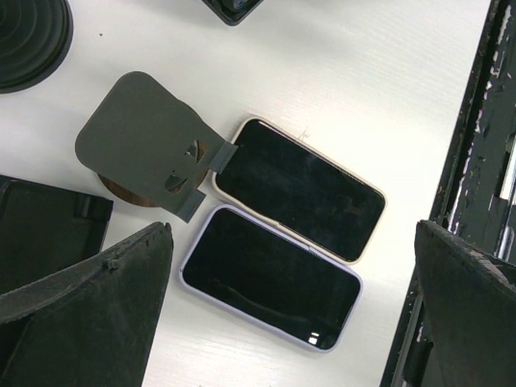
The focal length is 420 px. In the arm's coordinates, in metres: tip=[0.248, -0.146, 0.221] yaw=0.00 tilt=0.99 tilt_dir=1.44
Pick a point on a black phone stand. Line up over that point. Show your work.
Black phone stand: pixel (11, 227)
Where the gripper would land: (246, 223)
Error right in the image ≈ -0.141 m
Error up in the image ≈ -0.001 m
Image right, in the arm's axes = (cos(yaw), sin(yaw)) = (cos(0.00), sin(0.00)) = (1.000, 0.000)
Image up, in the arm's axes = (-sin(yaw), cos(yaw)) = (0.000, 1.000)
Move = error right · image right + error up · image up = -0.141 · (1.000, 0.000) + (-0.001) · (0.000, 1.000) = (-0.141, -0.001) m
New position = tip + move = (0.248, -0.146) + (-0.141, -0.001) = (0.107, -0.147) m
Distance to move = √((-0.141)² + (-0.001)²) = 0.141 m
Lined up before moving (within 0.02 m)? 0.141 ≥ 0.02, so no
